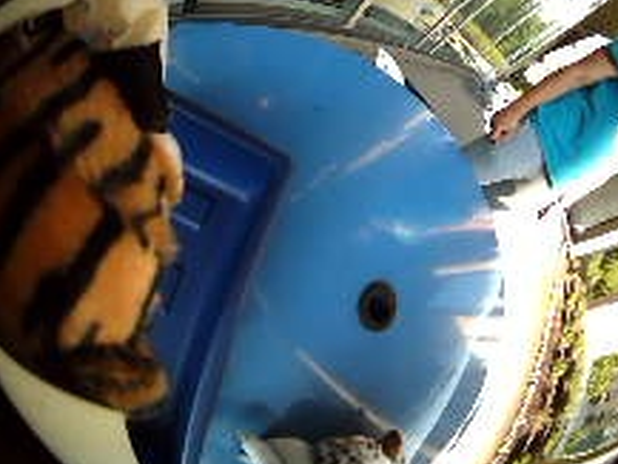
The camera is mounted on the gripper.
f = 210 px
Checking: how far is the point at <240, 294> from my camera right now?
5.7 inches
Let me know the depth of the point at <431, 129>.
18.0 inches
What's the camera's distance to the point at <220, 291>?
8.8 inches
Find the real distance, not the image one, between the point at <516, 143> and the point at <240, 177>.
32.2 inches
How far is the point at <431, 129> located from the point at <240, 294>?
22.1 inches
